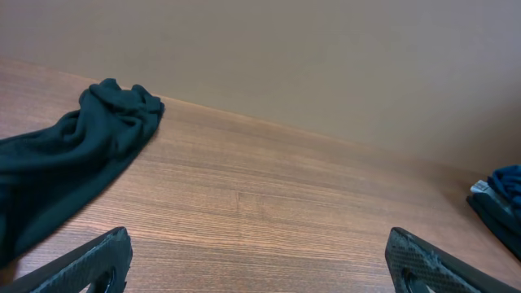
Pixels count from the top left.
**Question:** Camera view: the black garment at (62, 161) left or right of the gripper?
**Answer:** Confirmed: left.

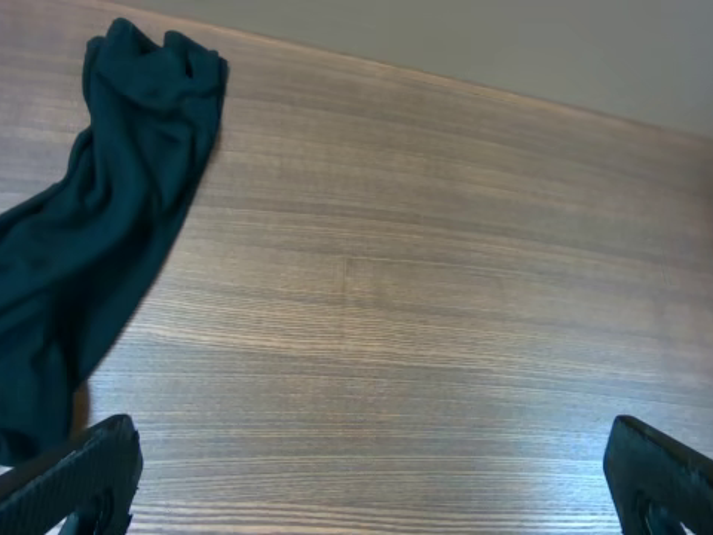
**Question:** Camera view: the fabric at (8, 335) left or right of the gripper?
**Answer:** Confirmed: left.

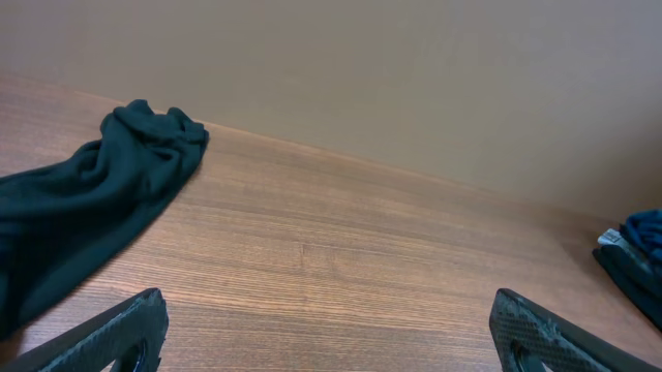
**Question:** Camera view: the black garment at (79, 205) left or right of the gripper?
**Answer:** Confirmed: left.

